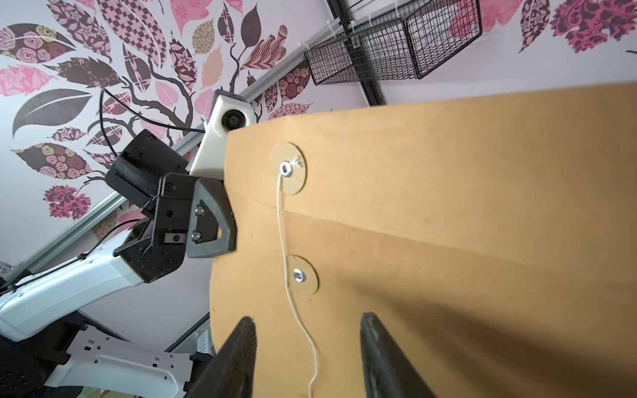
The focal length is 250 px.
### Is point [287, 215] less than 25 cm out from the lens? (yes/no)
Yes

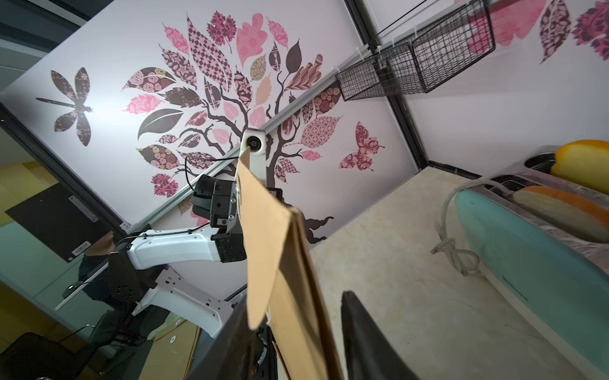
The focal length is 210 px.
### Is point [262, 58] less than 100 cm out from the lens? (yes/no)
Yes

